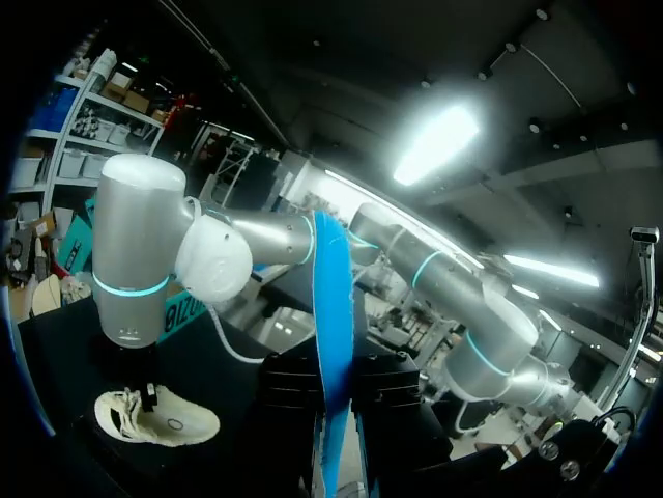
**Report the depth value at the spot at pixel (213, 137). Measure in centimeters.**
367 centimeters

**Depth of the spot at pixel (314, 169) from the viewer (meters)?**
5.85 meters

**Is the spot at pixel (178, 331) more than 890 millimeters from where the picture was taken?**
no

